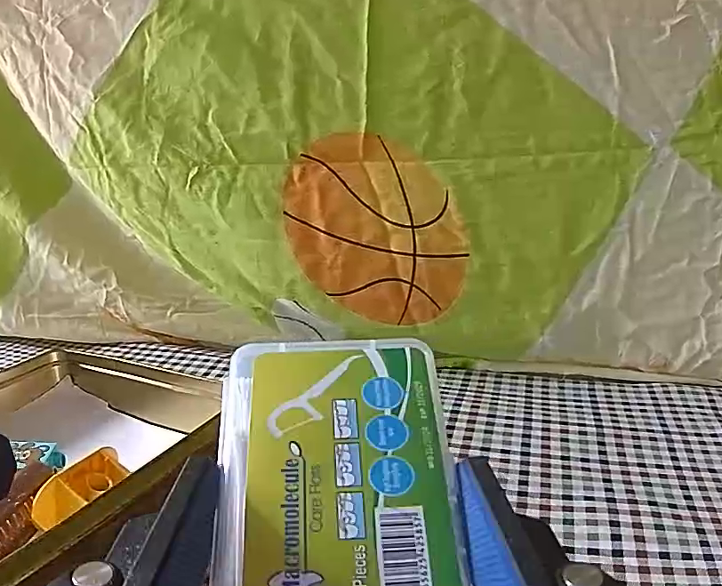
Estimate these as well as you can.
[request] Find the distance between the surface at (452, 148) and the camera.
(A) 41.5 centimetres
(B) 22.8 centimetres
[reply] A
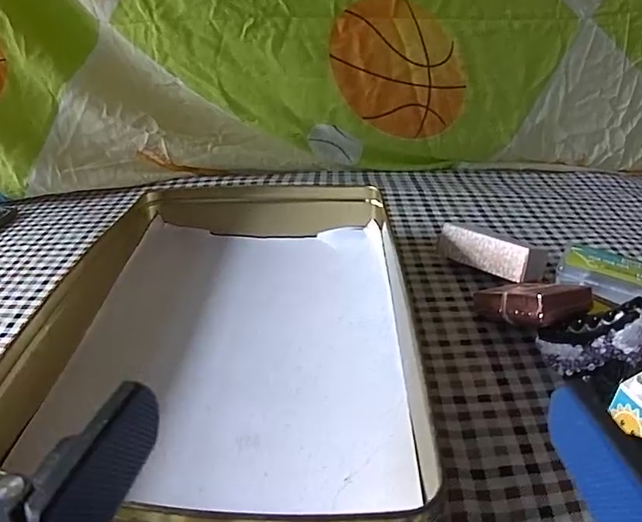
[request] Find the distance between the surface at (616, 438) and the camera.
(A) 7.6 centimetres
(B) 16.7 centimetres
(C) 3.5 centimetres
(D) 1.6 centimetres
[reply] A
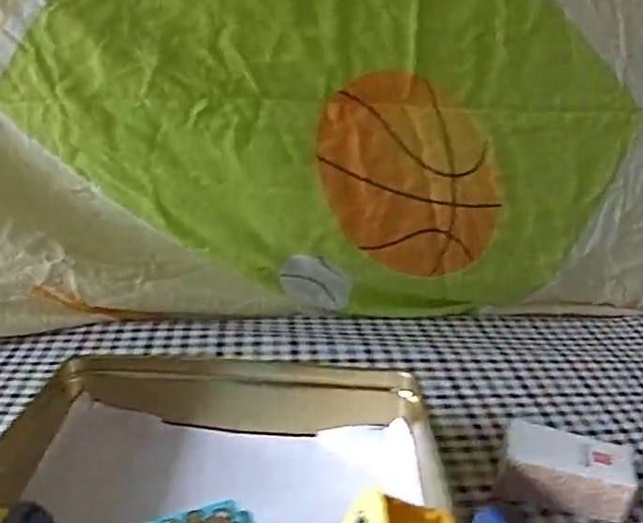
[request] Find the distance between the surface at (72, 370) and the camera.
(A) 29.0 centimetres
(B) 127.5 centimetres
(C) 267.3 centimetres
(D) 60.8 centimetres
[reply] A
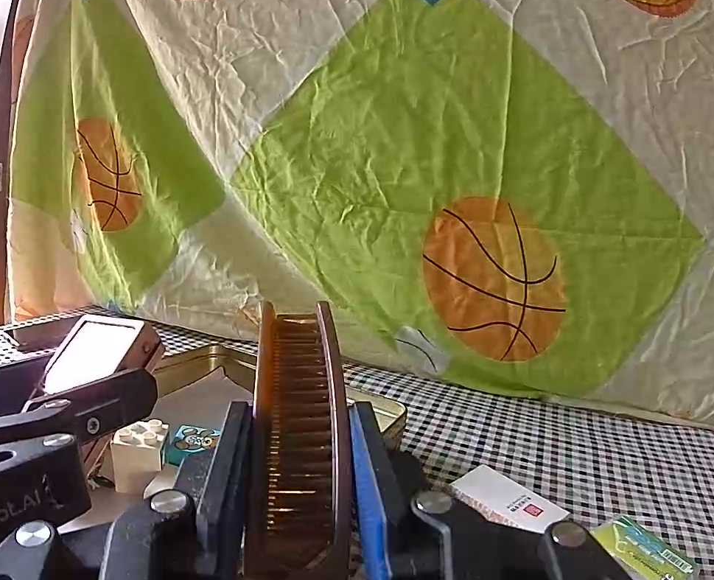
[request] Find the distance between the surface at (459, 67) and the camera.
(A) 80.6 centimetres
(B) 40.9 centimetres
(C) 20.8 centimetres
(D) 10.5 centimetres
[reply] B
